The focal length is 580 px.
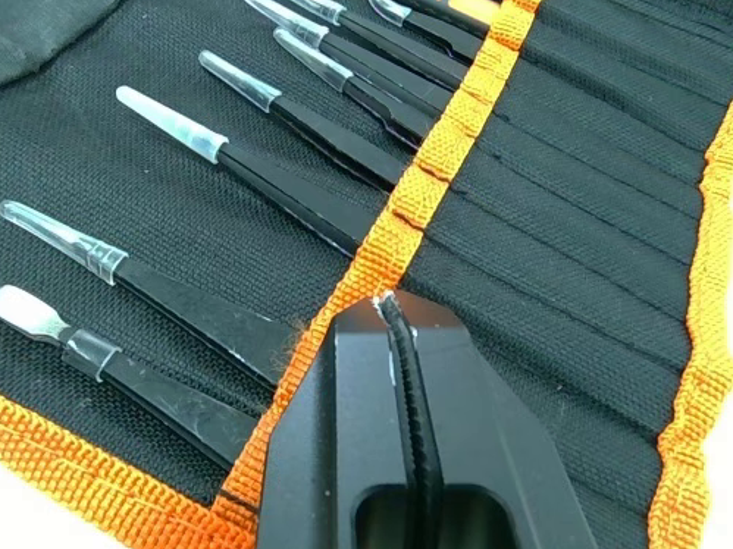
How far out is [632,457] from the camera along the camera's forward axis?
10.9 centimetres

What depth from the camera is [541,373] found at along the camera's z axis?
11.3 cm

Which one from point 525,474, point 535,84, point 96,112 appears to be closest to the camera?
point 525,474

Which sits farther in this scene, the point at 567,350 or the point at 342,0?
the point at 342,0

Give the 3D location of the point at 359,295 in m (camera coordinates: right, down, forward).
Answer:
(-0.002, 0.004, 0.113)

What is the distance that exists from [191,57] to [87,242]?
0.179 ft

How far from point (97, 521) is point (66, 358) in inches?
1.12

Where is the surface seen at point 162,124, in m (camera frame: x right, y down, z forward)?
(-0.045, -0.034, 0.125)

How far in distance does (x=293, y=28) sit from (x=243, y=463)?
0.104 m

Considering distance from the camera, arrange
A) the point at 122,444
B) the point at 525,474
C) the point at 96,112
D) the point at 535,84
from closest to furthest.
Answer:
the point at 525,474 → the point at 122,444 → the point at 96,112 → the point at 535,84

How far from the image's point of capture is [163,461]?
0.312 feet

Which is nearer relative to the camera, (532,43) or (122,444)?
(122,444)

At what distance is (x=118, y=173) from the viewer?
0.117 meters

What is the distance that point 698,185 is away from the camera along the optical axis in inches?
5.85

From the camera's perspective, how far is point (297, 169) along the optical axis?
129 millimetres

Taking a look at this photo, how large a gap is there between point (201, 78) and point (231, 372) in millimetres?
71

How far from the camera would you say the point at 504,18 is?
0.522 feet

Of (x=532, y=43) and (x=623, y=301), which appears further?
(x=532, y=43)

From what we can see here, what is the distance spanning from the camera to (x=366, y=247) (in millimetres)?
119

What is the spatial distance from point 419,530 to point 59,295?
7.8 cm

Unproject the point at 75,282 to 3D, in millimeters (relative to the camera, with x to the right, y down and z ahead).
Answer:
(-54, 1, 104)

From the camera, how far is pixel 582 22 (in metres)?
0.165

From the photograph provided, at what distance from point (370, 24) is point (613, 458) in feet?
0.375
